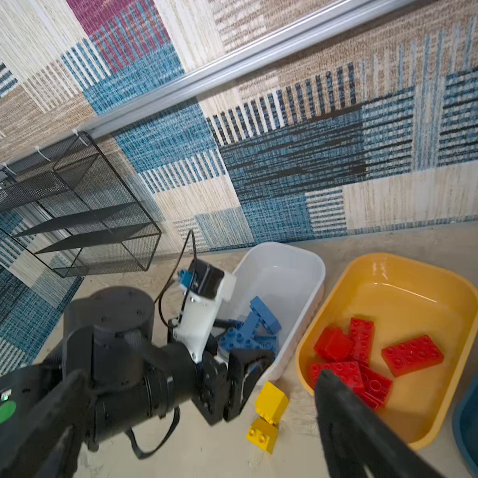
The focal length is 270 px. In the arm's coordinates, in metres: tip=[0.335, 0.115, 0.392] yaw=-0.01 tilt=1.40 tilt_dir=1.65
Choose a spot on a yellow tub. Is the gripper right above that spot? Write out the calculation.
Yellow tub: pixel (469, 302)
Where the gripper would land: below the image
Offset right in the image: about 0.251 m
Offset up in the image: about 0.188 m
Image right, in the arm's axes = (cos(yaw), sin(yaw)) = (cos(-0.01), sin(-0.01)) = (1.000, -0.010)
Image up, in the arm's axes = (-sin(yaw), cos(yaw)) = (0.010, 1.000)
Move = offset right * image right + offset up * image up = 0.251 * (1.000, -0.010) + 0.188 * (0.010, 1.000) = (0.253, 0.185) m
New position = tip + move = (0.335, 0.115) + (0.253, 0.185) = (0.588, 0.300) m
Length of the move = sqrt(0.253^2 + 0.185^2) = 0.313 m
Lined up (within 0.02 m)? 0.313 >= 0.02, so no
